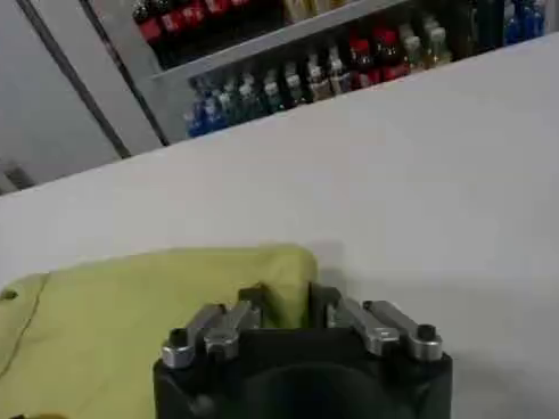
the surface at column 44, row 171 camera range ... 2.166 m.
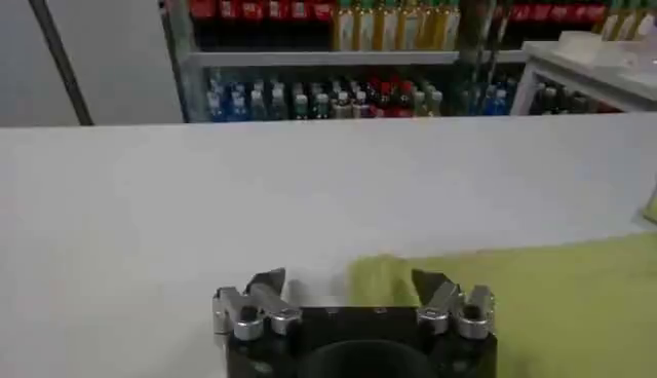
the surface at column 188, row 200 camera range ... 0.313 m.
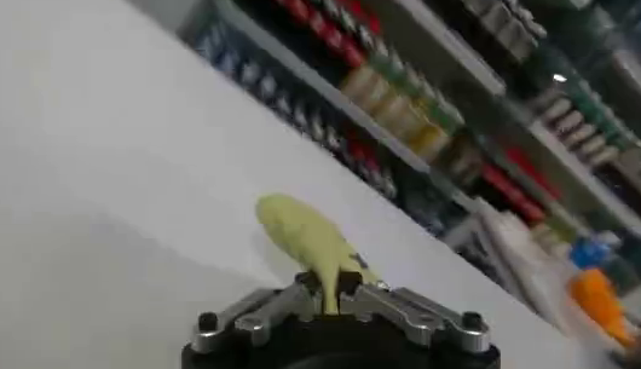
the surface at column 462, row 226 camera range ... 1.366 m.
